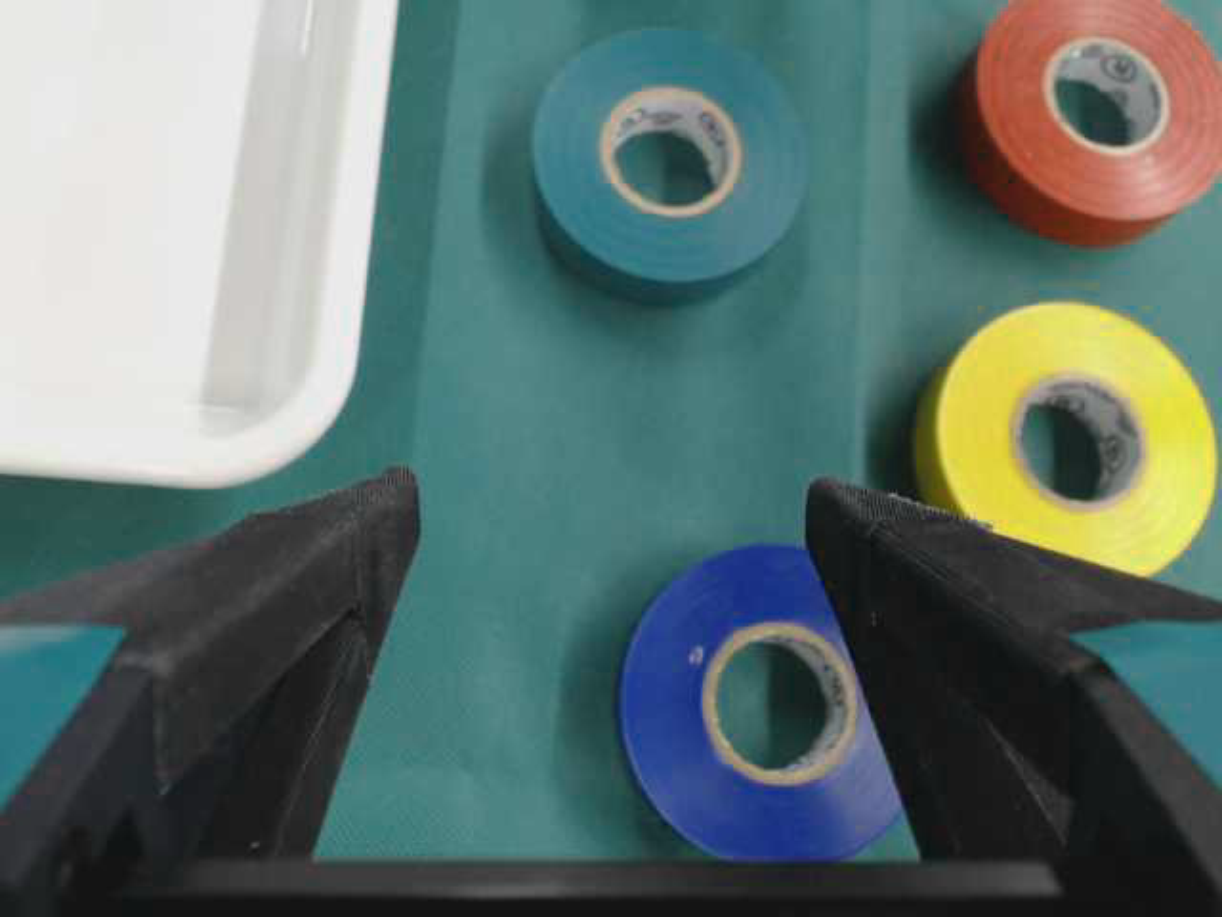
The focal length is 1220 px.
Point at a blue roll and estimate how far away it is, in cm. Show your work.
Location: (652, 81)
Opposite edges: (538, 181), (807, 147)
Size in pixels = √((807 - 538)² + (181 - 147)²) = 271 px
Real size ≈ 7.2 cm
Depth = focal length × real size / size in pixels = 1220 × 7.2 / 271 = 32.4 cm
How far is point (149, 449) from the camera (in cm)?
26.0
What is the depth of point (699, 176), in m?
0.33
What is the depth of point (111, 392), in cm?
29.9
